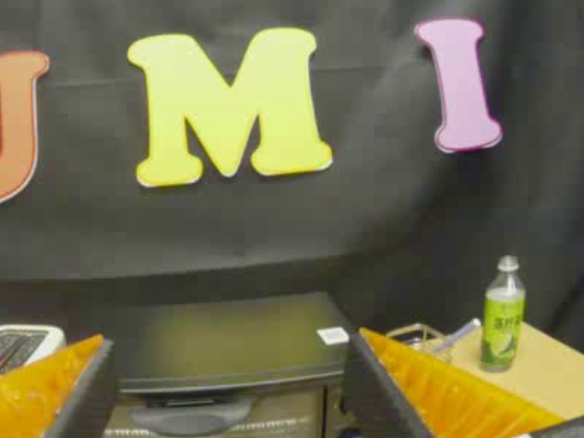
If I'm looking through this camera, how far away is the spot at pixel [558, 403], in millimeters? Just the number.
548
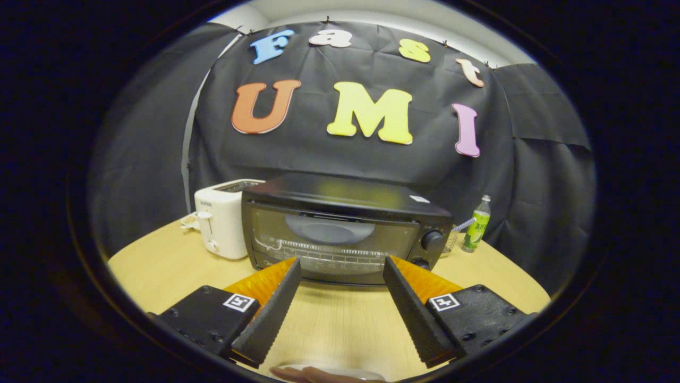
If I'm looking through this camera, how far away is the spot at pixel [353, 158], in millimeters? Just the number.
621
